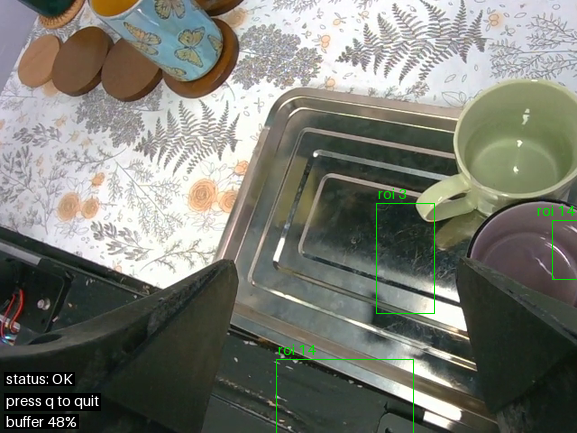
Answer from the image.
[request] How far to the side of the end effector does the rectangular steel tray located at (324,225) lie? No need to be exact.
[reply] 24 mm left.
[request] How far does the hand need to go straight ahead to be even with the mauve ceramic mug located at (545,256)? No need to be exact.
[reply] 97 mm.
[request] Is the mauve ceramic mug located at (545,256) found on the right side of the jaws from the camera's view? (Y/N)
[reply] Y.
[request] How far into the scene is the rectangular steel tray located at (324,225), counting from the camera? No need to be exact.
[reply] 389 mm.
